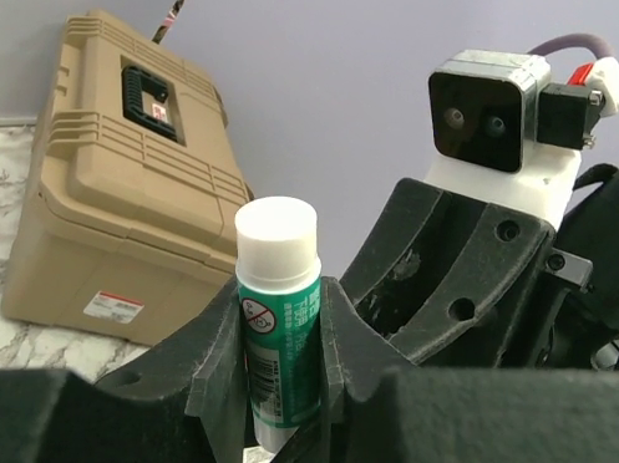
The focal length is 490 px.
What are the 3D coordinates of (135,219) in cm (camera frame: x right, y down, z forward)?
(-16.4, -1.1, 45.6)

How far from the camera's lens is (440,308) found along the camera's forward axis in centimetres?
15.6

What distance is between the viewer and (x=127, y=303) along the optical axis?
21.19 inches

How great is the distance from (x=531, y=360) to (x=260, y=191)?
2.505ft

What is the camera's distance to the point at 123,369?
0.079 m

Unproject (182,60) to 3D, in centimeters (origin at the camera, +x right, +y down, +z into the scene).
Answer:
(-20.4, -27.5, 77.6)

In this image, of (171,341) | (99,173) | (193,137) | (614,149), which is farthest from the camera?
(614,149)

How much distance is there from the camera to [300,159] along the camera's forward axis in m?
0.862

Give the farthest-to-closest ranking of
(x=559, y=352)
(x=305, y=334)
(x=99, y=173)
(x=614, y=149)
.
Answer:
(x=614, y=149) > (x=99, y=173) > (x=559, y=352) > (x=305, y=334)

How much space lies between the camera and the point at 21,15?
2.123ft

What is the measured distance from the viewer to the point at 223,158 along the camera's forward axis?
2.029 ft

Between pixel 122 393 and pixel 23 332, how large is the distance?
53.8 cm

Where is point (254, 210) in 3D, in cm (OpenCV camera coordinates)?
(-1.2, -0.5, 10.8)

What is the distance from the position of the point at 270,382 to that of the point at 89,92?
497 millimetres

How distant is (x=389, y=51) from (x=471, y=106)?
0.628 meters

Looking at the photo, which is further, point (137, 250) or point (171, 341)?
point (137, 250)

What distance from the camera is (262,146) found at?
2.888 ft

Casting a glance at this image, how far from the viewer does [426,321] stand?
15.4cm

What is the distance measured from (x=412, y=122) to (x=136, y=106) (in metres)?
0.428

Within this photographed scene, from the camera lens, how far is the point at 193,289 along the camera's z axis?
54.4cm

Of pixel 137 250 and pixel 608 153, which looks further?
pixel 608 153

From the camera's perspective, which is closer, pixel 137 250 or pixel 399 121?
pixel 137 250

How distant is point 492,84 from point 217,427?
15.2cm
